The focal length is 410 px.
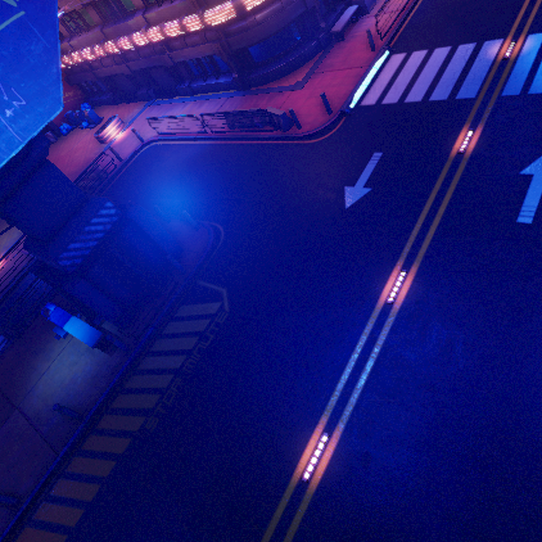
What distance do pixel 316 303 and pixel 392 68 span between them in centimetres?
1280

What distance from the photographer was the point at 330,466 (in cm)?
988

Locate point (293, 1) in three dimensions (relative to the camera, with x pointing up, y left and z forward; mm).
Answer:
(13915, -1159, 20746)

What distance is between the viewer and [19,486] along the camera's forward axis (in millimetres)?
13673

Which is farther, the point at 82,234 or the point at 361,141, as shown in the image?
the point at 361,141

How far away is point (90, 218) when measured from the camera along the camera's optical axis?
580 inches

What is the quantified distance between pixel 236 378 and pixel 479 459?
668cm

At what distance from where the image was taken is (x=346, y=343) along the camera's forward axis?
11.6 meters

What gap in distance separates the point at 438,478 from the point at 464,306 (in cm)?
422

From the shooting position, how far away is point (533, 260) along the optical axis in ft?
34.7

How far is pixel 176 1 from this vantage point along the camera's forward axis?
21.7 m

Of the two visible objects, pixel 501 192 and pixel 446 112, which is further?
pixel 446 112

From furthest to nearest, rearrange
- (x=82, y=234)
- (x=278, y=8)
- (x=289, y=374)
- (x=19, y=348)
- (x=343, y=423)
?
(x=278, y=8) → (x=19, y=348) → (x=82, y=234) → (x=289, y=374) → (x=343, y=423)

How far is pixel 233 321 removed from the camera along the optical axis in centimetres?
1399

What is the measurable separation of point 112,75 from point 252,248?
24.0 metres

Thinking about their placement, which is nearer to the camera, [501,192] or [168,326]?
[501,192]

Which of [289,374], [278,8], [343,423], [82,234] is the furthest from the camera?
[278,8]

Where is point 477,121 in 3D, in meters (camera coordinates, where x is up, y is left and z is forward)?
(5.35, -7.33, 14.40)

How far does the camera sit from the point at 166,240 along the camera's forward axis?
16588mm

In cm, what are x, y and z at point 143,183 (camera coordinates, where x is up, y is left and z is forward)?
(506, 729, 2333)

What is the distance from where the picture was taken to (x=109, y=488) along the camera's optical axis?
40.3 ft

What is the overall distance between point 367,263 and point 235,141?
11.8m

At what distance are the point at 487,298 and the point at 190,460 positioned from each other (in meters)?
9.09
